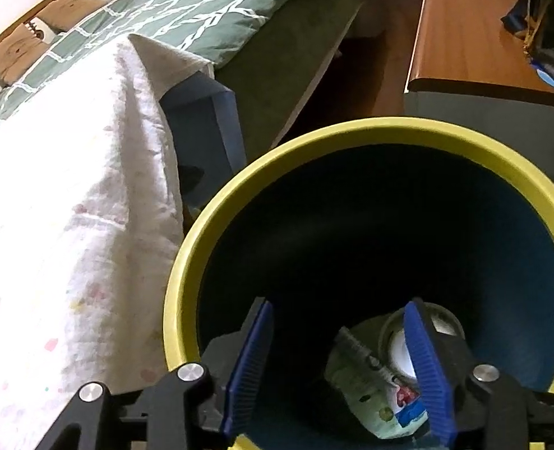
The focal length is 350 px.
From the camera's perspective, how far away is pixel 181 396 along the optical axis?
69 millimetres

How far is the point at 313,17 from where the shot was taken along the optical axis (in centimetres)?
106.4

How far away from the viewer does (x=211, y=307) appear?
20.2 cm

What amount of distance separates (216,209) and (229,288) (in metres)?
0.052

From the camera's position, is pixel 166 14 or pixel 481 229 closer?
pixel 481 229

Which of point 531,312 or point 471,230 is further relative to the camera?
point 471,230

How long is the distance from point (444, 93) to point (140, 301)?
18.14 inches

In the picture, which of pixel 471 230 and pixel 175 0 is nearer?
pixel 471 230

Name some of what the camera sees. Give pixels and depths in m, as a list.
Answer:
- yellow-rimmed bin (380,136): 0.217 m
- crumpled snack wrapper (386,394): 0.298 m
- wooden desk (464,41): 0.472 m

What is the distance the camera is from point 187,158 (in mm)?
545

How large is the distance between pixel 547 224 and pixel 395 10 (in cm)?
240.3

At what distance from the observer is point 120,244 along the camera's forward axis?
7.64 inches

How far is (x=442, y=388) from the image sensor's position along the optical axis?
2.63 inches

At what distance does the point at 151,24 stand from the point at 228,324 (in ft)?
4.585

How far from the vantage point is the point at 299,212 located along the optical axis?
25.0 cm

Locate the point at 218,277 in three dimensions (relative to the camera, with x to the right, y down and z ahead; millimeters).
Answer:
(-37, 32, 213)

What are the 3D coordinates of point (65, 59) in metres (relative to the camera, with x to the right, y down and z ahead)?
(-1.281, -0.932, 1.566)

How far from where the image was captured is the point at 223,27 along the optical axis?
759mm
